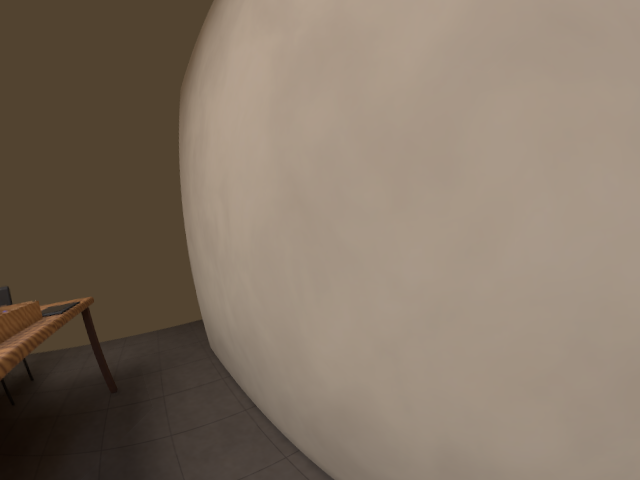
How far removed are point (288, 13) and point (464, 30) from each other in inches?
18.73

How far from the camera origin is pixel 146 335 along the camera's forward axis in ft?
7.786

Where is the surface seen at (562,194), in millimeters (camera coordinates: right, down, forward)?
(236, -44, 155)

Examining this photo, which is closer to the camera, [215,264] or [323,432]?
[323,432]

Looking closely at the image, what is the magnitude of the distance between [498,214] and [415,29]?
26.7 cm

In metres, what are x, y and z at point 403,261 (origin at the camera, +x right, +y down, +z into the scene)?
(0.115, 0.030, 0.327)

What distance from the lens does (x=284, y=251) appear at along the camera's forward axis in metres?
0.582

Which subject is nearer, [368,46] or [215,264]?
[368,46]

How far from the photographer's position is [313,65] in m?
0.403

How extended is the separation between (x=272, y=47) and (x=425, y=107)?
495 millimetres

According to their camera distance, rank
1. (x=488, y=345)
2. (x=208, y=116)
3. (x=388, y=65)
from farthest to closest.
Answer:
(x=208, y=116) → (x=388, y=65) → (x=488, y=345)

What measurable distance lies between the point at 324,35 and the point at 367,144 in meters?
0.261

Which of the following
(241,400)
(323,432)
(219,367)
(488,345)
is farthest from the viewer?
(219,367)

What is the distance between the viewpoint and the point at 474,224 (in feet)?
0.791

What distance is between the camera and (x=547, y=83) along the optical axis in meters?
0.137

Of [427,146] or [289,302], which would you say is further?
[289,302]

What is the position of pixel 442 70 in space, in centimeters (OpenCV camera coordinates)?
(15.0, -20.7, 22.7)

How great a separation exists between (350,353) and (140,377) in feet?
6.468

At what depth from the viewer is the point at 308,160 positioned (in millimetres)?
460

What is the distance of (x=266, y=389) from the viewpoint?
2.998 ft

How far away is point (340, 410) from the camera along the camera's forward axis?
1.647ft

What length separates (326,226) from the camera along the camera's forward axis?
0.447m

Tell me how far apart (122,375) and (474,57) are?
255.9 cm
